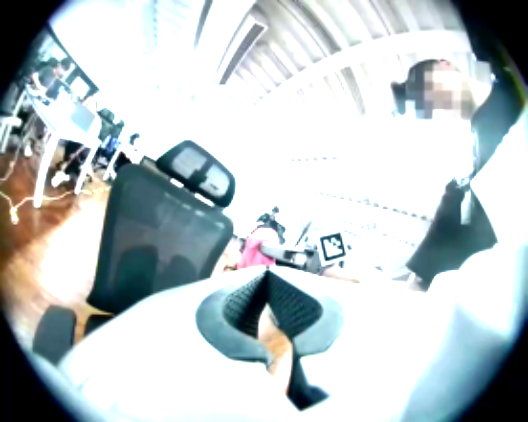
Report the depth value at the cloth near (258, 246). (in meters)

0.28 m or so.

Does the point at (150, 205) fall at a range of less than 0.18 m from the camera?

no

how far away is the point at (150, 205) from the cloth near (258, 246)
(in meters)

Somewhere around 0.38 m.

